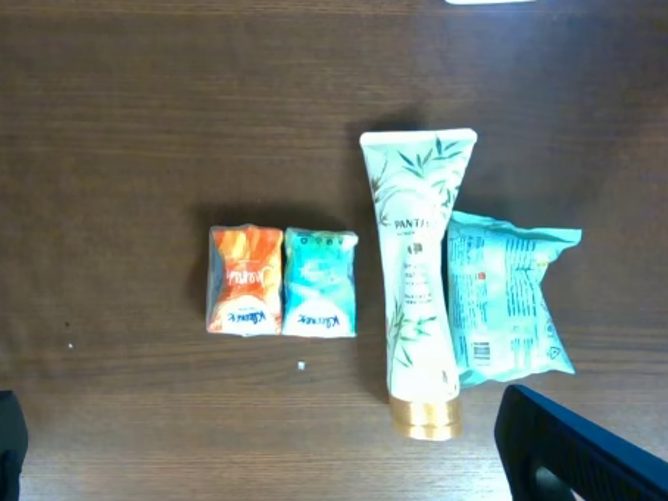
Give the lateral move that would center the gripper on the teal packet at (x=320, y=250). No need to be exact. 4 centimeters to the right.
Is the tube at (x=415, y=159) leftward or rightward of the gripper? The tube at (x=415, y=159)? right.
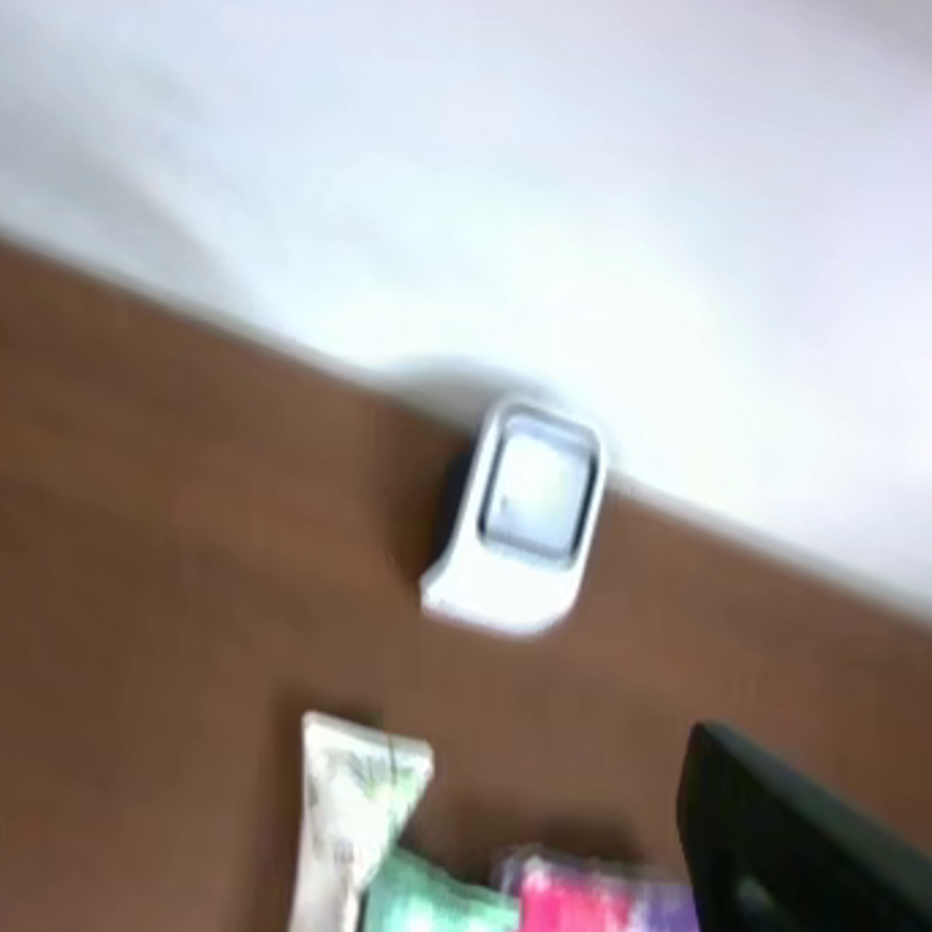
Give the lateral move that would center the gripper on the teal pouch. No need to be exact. 5 centimeters to the right.
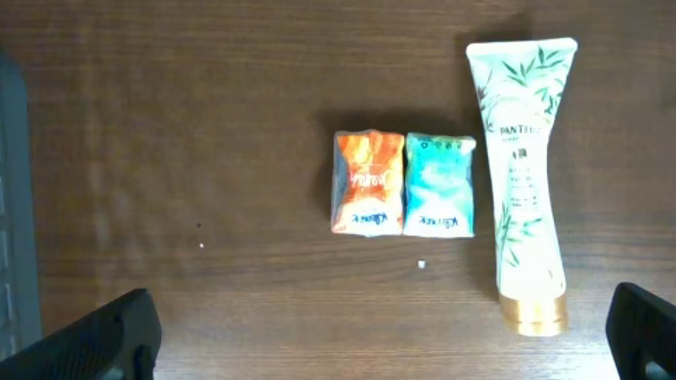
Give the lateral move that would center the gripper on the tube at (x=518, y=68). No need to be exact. 9 centimeters to the right.
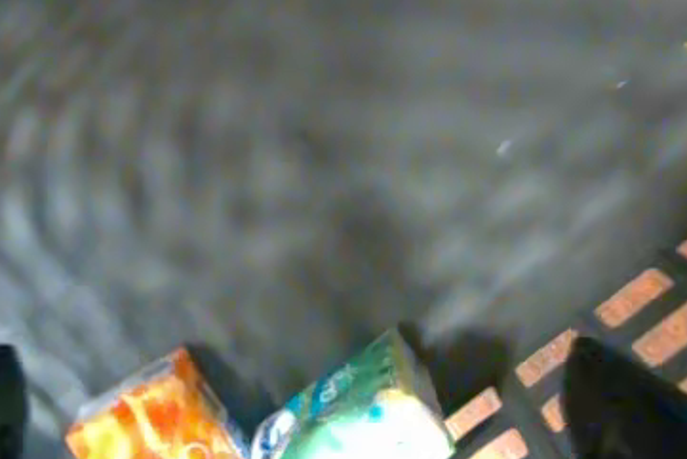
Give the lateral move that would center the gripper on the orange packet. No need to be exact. 5 centimeters to the left.
